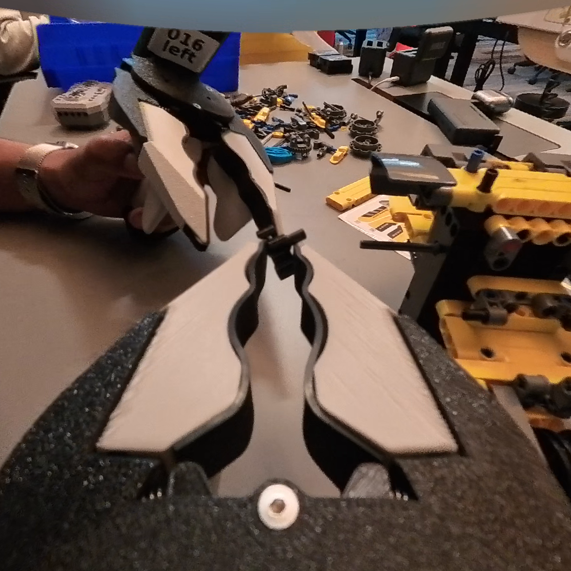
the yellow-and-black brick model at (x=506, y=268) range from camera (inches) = 5
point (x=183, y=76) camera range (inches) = 10
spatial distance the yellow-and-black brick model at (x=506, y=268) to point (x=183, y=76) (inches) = 9
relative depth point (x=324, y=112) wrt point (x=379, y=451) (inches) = 17
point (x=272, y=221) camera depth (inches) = 8
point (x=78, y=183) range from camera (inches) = 11
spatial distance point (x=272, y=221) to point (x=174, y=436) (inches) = 6
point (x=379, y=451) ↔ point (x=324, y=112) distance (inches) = 21
